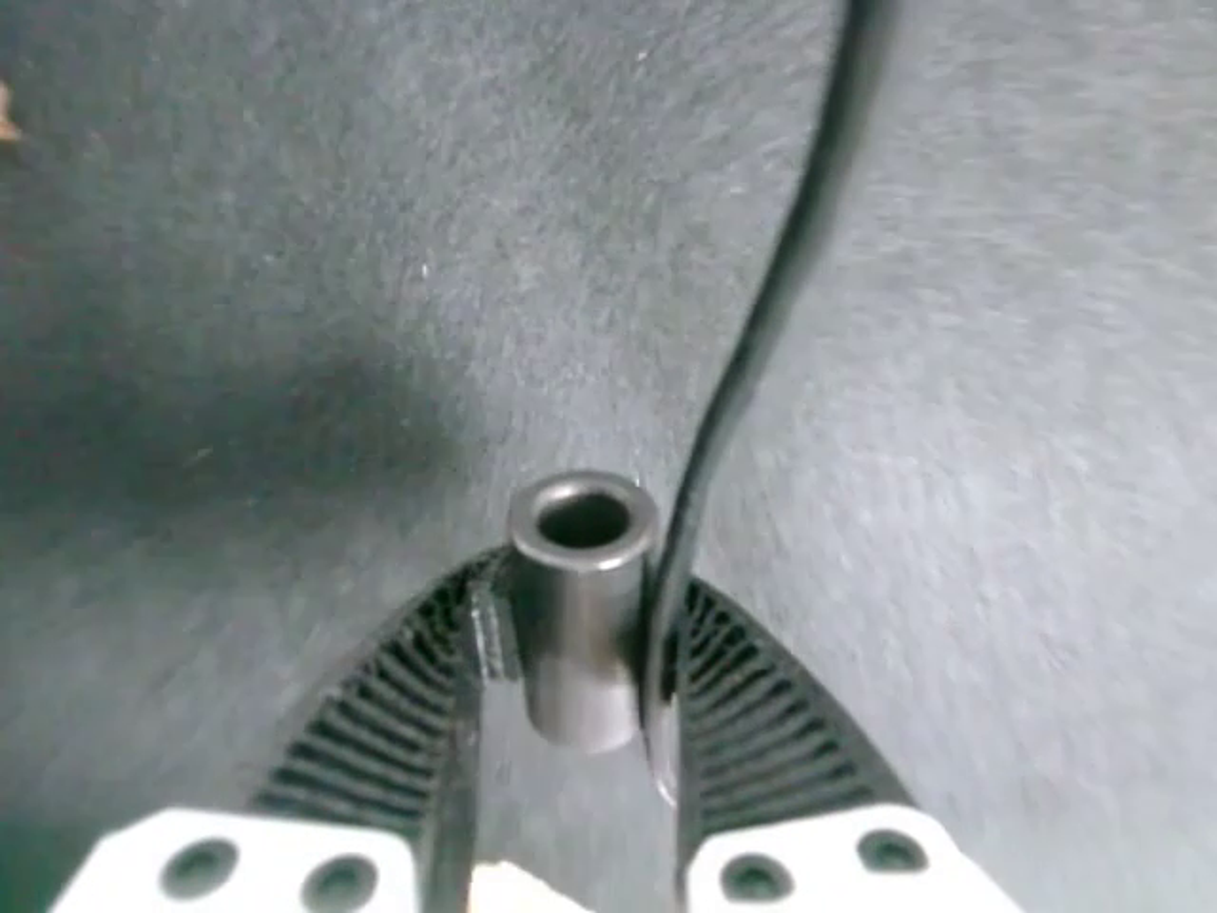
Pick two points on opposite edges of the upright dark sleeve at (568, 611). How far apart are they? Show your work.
Real size ≈ 1.7 cm
Endpoints: (512, 611), (637, 611)
Size in the image = 637 - 512 = 125 px
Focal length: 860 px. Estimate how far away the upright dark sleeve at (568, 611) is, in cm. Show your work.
Distance from the camera = focal length * real size / size in the image = 860 * 1.7 / 125 = 11.7 cm
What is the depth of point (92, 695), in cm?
17.7
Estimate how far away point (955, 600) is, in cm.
18.6
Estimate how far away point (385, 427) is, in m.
0.174
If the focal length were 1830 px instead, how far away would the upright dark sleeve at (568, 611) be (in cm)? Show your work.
Distance from the camera = focal length * real size / size in the image = 1830 * 1.7 / 125 = 24.9 cm
